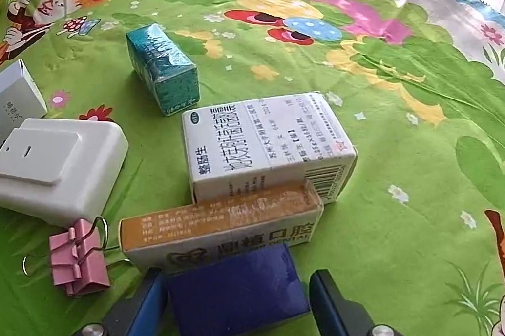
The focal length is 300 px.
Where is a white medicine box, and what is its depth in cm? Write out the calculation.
Pixel: (260, 143)
Edge pixels: (187, 162), (352, 144)
Size in pixels = sqrt((352 - 187)^2 + (162 - 144)^2) = 166 px
Actual size ≈ 6.7 cm
Distance from the camera = focal length * actual size / size in pixels = 300 * 6.7 / 166 = 12.1 cm
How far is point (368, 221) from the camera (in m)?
0.143
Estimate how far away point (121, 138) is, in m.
0.155
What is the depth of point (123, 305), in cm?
9.0
